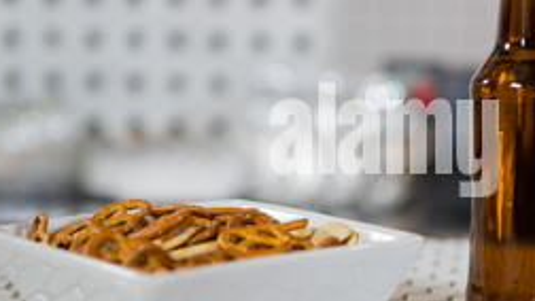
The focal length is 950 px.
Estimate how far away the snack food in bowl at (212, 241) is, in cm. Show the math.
Opposite edges: (27, 236), (356, 236)
Physical span ≈ 18.5 cm
Apparent span = 356 - 27 = 329 px
Distance from the camera = focal length * physical span / apparent span = 950 * 18.5 / 329 = 53.4 cm
